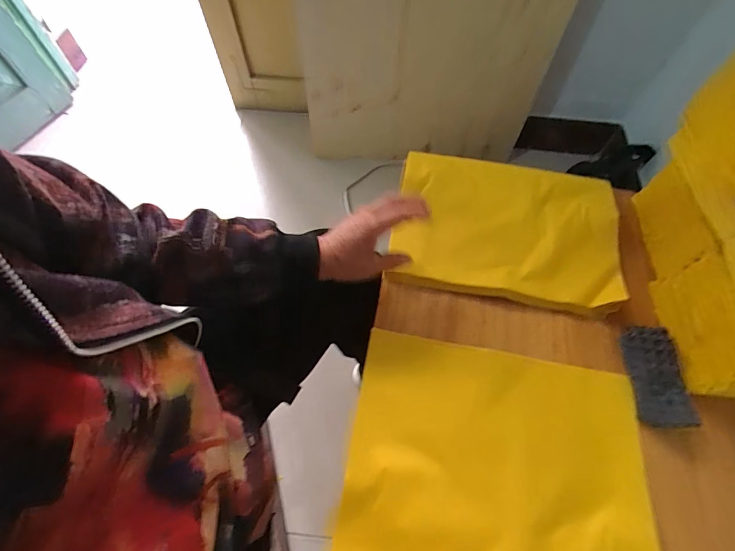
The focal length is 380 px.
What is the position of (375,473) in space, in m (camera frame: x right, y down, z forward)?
(0.008, 0.199, 0.383)

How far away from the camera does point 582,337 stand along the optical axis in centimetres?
45.6

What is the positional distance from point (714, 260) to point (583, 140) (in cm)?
85.9

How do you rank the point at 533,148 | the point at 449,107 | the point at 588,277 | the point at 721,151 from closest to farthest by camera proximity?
1. the point at 721,151
2. the point at 588,277
3. the point at 449,107
4. the point at 533,148

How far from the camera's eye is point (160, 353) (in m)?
0.25

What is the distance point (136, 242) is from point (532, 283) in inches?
16.94

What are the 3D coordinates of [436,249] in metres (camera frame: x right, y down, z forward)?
(0.092, -0.035, 0.505)

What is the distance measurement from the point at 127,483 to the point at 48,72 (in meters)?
1.45

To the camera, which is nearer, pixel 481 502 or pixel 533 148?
pixel 481 502

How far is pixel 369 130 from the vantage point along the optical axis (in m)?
1.10

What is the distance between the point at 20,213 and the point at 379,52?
833 mm

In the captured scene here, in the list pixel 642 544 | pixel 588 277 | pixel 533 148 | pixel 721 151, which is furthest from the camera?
pixel 533 148

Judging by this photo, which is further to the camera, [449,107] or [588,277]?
[449,107]

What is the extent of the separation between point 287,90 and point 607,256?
3.263 ft

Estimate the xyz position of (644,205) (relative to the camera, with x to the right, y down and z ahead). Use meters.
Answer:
(0.378, -0.096, 0.522)

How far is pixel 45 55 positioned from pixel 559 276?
1.49 meters

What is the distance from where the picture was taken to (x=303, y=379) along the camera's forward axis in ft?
1.81

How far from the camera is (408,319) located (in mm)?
477

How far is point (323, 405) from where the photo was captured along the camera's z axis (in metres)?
0.85

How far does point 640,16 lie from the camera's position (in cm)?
92.9

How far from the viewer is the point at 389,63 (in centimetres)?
88.9

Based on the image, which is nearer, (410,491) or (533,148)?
(410,491)

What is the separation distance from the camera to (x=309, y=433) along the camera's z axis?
842 mm
